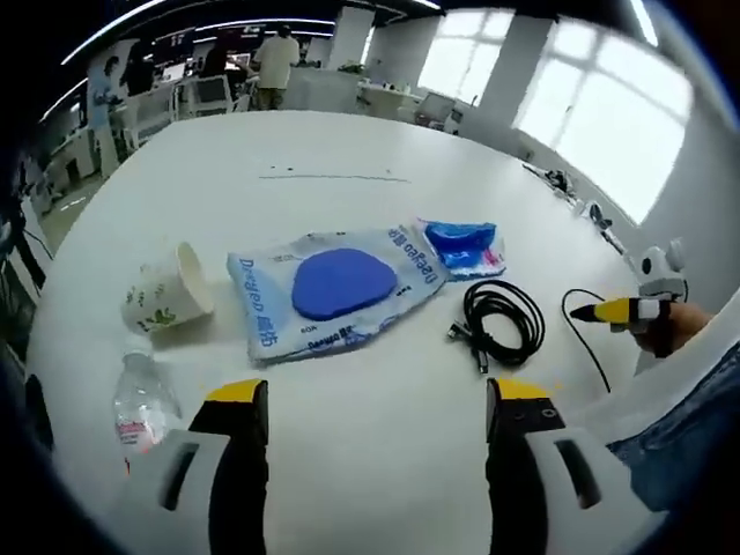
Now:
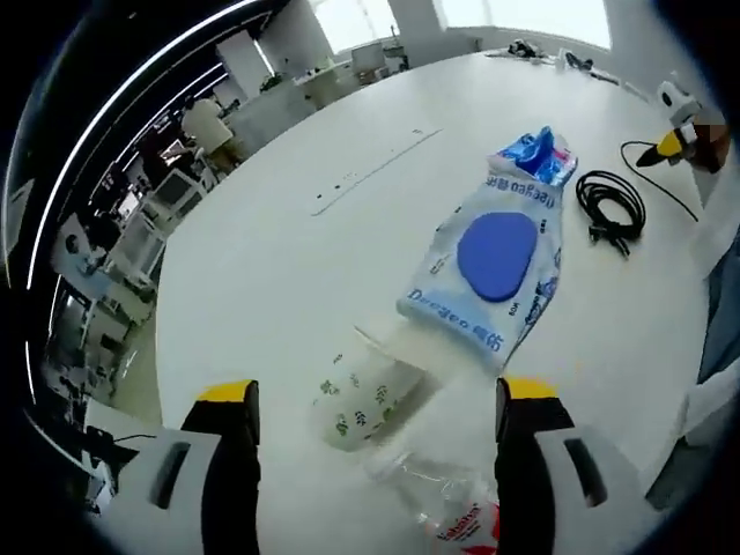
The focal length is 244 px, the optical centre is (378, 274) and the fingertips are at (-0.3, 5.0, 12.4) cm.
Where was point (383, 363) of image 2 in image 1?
[173, 271]
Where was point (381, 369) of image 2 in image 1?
[170, 273]
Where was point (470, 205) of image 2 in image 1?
[355, 237]
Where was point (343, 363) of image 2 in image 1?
[159, 256]
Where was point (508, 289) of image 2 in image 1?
[316, 312]
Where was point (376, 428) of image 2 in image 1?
[149, 323]
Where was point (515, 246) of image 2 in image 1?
[357, 288]
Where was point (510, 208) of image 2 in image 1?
[385, 260]
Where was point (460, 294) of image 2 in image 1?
[280, 288]
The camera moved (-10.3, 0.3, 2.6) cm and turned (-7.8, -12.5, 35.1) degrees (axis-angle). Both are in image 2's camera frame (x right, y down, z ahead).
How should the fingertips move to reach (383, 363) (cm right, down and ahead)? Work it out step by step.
In image 1: (173, 271)
Lens distortion: too large to triangulate
Depth ≈ 13.8 cm
Right of the camera ≈ 0.3 cm
Down from the camera ≈ 5.3 cm
Offset = (right, down, depth) - fingertips = (0.3, 5.3, 13.8) - (-0.3, 5.0, 12.4) = (0.6, 0.3, 1.4) cm
Between the fingers? maybe
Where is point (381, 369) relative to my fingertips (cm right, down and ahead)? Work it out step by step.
In image 1: (170, 273)
Lens distortion: too large to triangulate
Depth ≈ 13.8 cm
Right of the camera ≈ 0.2 cm
Down from the camera ≈ 5.7 cm
Offset = (right, down, depth) - fingertips = (0.2, 5.7, 13.8) - (-0.3, 5.0, 12.4) = (0.5, 0.7, 1.4) cm
Between the fingers? maybe
